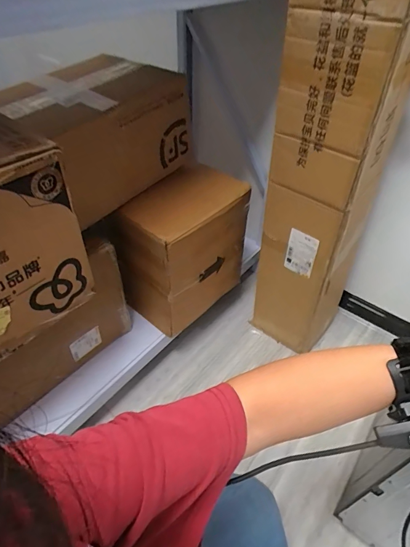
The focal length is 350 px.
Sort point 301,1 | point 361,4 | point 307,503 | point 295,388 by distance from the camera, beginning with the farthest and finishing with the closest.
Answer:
1. point 307,503
2. point 301,1
3. point 361,4
4. point 295,388

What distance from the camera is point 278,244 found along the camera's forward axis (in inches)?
36.46

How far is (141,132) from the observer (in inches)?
29.82

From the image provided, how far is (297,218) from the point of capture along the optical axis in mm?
844

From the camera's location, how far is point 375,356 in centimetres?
30.3

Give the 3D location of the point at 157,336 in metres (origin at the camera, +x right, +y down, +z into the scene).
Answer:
(-0.134, 0.179, 0.980)

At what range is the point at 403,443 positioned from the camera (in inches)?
11.66

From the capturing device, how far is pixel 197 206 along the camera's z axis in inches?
31.54

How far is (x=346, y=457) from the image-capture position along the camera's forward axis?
87.9cm

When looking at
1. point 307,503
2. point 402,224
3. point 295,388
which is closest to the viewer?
point 295,388

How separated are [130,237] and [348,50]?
527 millimetres

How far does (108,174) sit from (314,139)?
485 mm

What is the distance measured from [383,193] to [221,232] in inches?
22.02

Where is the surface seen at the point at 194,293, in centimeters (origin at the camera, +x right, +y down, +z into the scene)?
(-2.9, 5.4, 93.0)

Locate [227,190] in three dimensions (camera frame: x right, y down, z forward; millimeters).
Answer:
(56, -207, 857)

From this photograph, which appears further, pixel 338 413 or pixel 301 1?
pixel 301 1

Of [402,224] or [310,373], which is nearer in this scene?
[310,373]

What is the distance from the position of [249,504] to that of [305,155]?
67.4cm

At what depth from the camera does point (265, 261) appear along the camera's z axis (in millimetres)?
1038

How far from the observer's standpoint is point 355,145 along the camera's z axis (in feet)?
2.064

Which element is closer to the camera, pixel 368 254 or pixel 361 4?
pixel 361 4

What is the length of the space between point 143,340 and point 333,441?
585mm

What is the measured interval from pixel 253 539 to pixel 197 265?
1.790 ft
